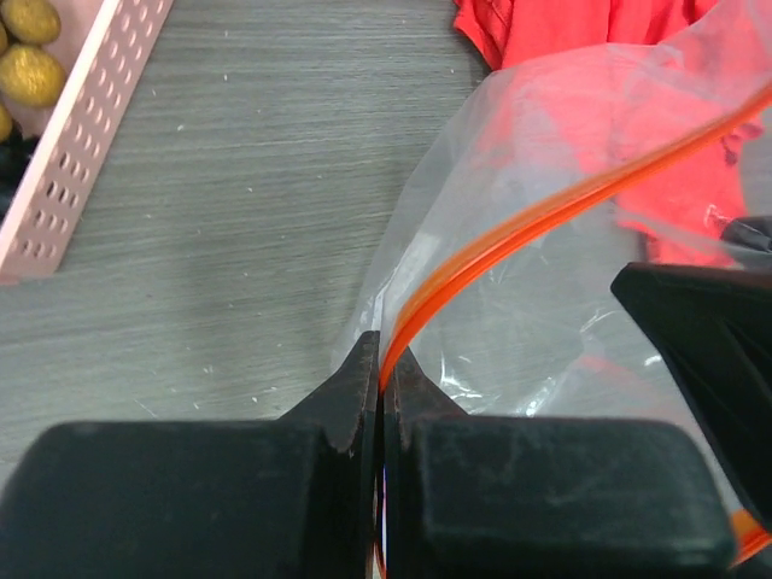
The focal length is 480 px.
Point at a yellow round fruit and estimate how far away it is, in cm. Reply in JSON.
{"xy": [33, 77], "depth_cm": 21.1}
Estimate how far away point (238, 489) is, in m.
0.032
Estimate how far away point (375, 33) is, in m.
0.316
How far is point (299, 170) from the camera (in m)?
0.303
